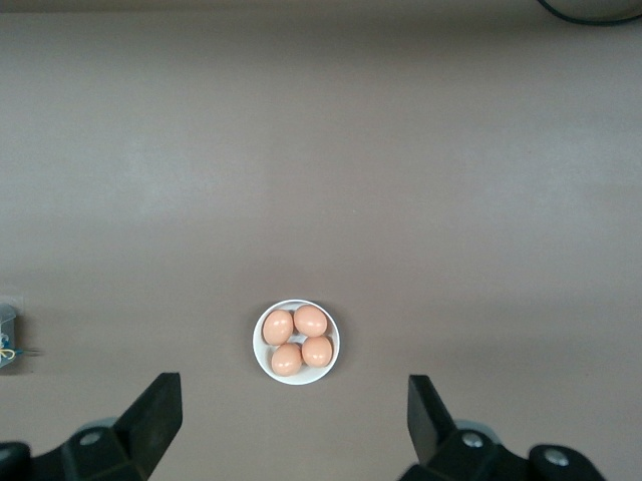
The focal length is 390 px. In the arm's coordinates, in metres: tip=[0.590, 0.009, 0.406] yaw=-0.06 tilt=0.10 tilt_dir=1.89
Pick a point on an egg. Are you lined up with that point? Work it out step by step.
Egg: at (277, 326)
Where the gripper would land: (324, 276)
Gap right in the picture ~ -0.063 m
Gap up in the picture ~ -0.062 m
Picture right, in the arm's axes = (cos(yaw), sin(yaw)) = (cos(-0.06), sin(-0.06)) = (0.998, -0.060)
Picture up, in the arm's axes = (-sin(yaw), cos(yaw)) = (0.060, 0.998)
Move = gap right * picture right + gap up * picture up = -0.063 * (0.998, -0.060) + (-0.062) * (0.060, 0.998) = (-0.067, -0.058) m
Target = tip + move = (0.590, 0.009) + (-0.067, -0.058) = (0.523, -0.049) m
Length of the move = sqrt((-0.067)**2 + (-0.058)**2) = 0.089 m
Lined up (within 0.02 m)? 0.089 >= 0.02, so no
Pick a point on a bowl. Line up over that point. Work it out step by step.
Bowl: at (308, 375)
Where the gripper would land: (324, 276)
Gap right in the picture ~ -0.024 m
Gap up in the picture ~ -0.134 m
Picture right, in the arm's axes = (cos(yaw), sin(yaw)) = (cos(-0.06), sin(-0.06)) = (0.998, -0.060)
Picture up, in the arm's axes = (-sin(yaw), cos(yaw)) = (0.060, 0.998)
Move = gap right * picture right + gap up * picture up = -0.024 * (0.998, -0.060) + (-0.134) * (0.060, 0.998) = (-0.032, -0.132) m
Target = tip + move = (0.590, 0.009) + (-0.032, -0.132) = (0.558, -0.123) m
Length of the move = sqrt((-0.032)**2 + (-0.132)**2) = 0.136 m
Already lined up (within 0.02 m)? 0.136 >= 0.02, so no
